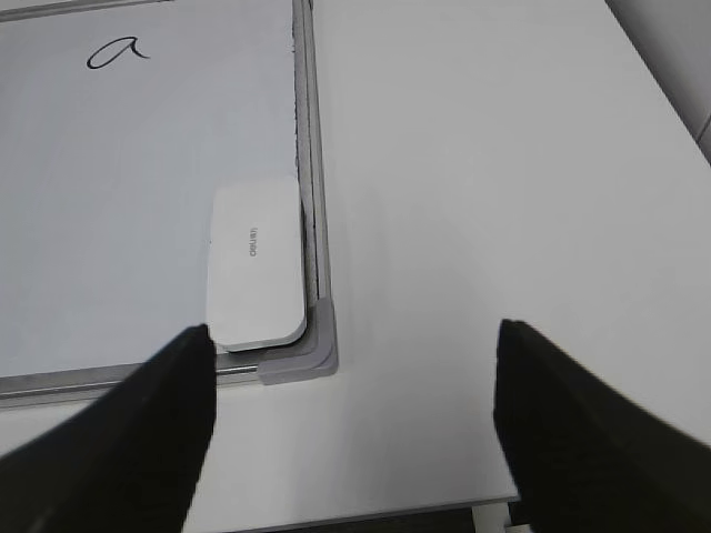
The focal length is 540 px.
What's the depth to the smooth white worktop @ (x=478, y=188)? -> 424 mm
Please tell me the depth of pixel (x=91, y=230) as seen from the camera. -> 424 mm
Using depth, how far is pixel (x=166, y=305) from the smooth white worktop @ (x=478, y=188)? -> 246 mm
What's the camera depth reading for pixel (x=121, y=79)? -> 528 mm
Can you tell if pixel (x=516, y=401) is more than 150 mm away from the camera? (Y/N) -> N
